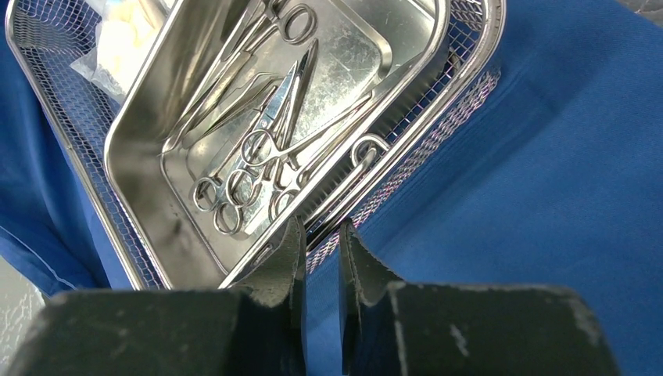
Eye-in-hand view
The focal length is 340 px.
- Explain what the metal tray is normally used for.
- It is used to hold and carry tools or other items.
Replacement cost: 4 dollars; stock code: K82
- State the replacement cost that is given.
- 4 dollars
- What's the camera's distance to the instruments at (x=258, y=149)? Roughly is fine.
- The instruments at (x=258, y=149) sits about 0.23 m away.
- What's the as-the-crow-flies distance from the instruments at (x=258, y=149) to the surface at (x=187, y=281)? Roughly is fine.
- approx 0.11 m
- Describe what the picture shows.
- A gripper is over a wire mesh basket on blue fabric, with a metal tray of scissor-like surgical instruments inside the basket.
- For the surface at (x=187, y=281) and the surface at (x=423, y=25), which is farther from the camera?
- The farther one is the surface at (x=187, y=281).
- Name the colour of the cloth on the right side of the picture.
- Blue
